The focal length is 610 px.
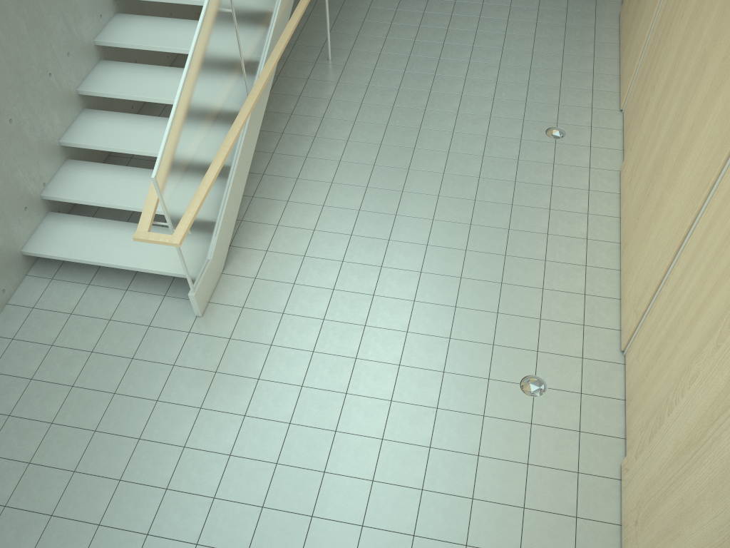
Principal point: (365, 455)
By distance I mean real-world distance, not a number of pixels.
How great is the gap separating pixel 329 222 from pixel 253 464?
2408 millimetres

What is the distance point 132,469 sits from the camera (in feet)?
13.1

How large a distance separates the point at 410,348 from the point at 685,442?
207cm

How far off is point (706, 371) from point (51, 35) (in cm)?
534

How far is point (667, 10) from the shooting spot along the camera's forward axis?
4.91 m

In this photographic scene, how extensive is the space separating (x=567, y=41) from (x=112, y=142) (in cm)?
499

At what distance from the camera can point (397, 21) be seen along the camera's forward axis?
22.7 feet

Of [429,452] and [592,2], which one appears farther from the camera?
[592,2]

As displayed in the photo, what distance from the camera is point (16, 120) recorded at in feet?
14.9

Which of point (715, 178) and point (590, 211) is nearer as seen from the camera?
point (715, 178)

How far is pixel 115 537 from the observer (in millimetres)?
3741

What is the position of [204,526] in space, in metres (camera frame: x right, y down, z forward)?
(-1.00, 0.44, 3.77)

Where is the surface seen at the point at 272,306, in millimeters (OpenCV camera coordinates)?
(-717, -1156, 4702)

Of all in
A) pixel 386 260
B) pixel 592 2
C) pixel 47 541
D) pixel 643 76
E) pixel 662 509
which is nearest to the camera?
pixel 662 509

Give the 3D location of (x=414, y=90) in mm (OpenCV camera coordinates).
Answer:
(506, -3723, 6191)

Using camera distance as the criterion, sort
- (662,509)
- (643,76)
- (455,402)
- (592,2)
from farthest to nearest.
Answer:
(592,2) → (643,76) → (455,402) → (662,509)

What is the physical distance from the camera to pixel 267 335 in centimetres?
456

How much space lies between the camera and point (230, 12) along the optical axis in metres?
4.30

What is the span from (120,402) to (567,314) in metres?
3.35

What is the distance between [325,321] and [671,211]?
2.43 metres

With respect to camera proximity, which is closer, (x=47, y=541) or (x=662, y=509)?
(x=662, y=509)

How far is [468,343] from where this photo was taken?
449 centimetres

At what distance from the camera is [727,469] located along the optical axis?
250 centimetres
